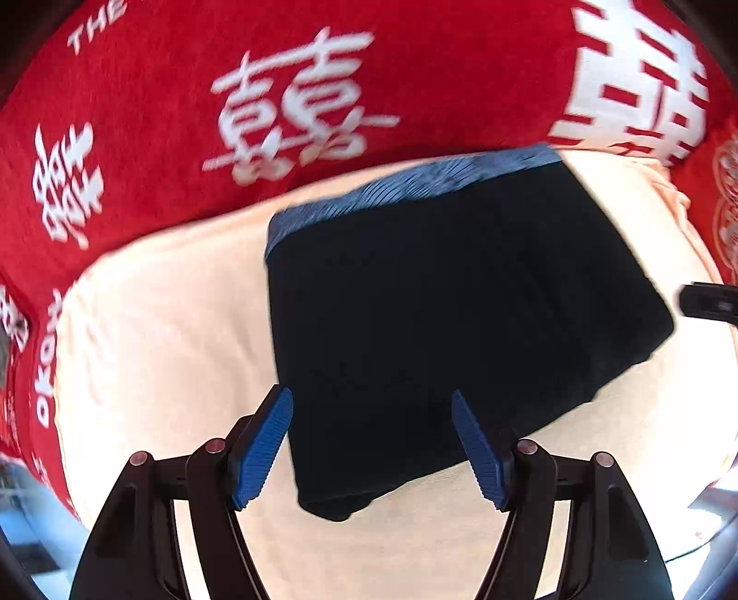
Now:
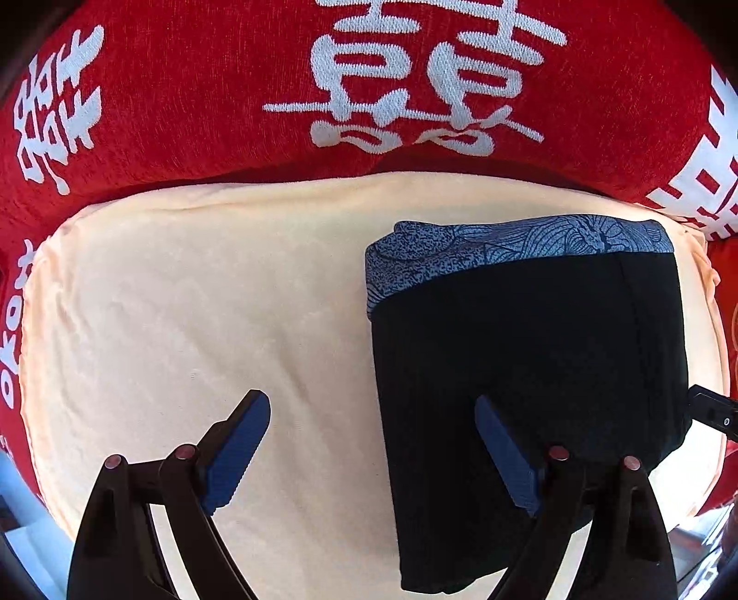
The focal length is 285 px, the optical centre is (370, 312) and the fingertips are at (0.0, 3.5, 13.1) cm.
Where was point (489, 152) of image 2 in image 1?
[363, 148]
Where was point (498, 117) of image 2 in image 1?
[354, 120]
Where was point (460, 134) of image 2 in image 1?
[330, 145]
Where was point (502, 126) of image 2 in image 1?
[362, 126]
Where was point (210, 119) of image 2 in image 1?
[173, 180]
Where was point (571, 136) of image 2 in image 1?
[425, 108]
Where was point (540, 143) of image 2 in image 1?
[400, 126]
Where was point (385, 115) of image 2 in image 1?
[270, 150]
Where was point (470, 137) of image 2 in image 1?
[343, 144]
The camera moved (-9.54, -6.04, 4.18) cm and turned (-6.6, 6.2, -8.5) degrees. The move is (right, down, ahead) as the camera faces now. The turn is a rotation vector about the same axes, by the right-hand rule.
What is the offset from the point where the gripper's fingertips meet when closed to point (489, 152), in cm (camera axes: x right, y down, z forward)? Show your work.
Match in image 1: (363, 148)
Lens distortion: too large to triangulate
Depth: about 17.4 cm
Right of the camera: about 8.8 cm
Down from the camera: about -11.9 cm
From the fingertips = (right, down, depth) - fingertips = (8.8, -11.9, 17.4) - (0.0, 3.5, 13.1) = (8.8, -15.4, 4.3) cm
Is that point where the fingertips would close? no
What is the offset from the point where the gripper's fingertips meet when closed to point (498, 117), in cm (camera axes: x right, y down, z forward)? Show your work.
Match in image 1: (354, 120)
Lens distortion: too large to triangulate
Depth: about 14.0 cm
Right of the camera: about 8.4 cm
Down from the camera: about -12.8 cm
From the fingertips = (right, down, depth) - fingertips = (8.4, -12.8, 14.0) - (0.0, 3.5, 13.1) = (8.4, -16.3, 0.9) cm
Is that point where the fingertips would close? no
